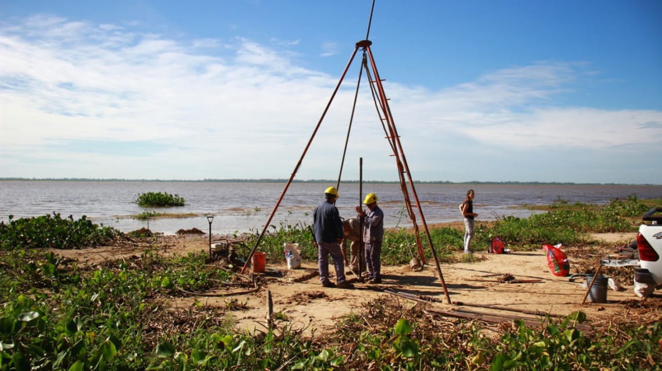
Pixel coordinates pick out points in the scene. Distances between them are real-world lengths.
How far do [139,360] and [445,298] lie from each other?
15.8 ft

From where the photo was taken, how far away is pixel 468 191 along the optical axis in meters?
12.5

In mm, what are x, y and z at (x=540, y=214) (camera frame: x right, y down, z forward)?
(10195, 1426, 20516)

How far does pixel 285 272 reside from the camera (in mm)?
9234

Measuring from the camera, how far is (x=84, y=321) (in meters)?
4.23

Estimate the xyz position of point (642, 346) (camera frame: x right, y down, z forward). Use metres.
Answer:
(2.91, 1.50, 3.95)

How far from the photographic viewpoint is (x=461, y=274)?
9.20 m

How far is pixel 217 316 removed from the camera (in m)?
5.77

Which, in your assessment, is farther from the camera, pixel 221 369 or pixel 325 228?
pixel 325 228

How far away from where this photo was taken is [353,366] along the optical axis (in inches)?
150

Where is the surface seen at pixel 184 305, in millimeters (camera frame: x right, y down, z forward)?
(-2240, 1834, 6465)

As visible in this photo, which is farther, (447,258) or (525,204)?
(525,204)

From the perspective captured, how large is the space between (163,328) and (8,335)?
5.07 feet

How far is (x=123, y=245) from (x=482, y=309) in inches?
413

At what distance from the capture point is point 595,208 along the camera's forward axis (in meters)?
30.3

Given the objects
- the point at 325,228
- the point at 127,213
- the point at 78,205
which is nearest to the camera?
the point at 325,228

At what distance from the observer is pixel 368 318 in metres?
5.11

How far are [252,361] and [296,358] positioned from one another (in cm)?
41

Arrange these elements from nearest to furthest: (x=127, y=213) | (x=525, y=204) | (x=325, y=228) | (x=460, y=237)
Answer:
(x=325, y=228), (x=460, y=237), (x=127, y=213), (x=525, y=204)

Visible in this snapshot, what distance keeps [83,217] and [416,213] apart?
2289 centimetres

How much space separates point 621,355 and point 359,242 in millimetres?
5440

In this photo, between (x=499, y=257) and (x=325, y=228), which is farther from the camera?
(x=499, y=257)

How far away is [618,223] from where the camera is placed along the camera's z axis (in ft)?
57.1
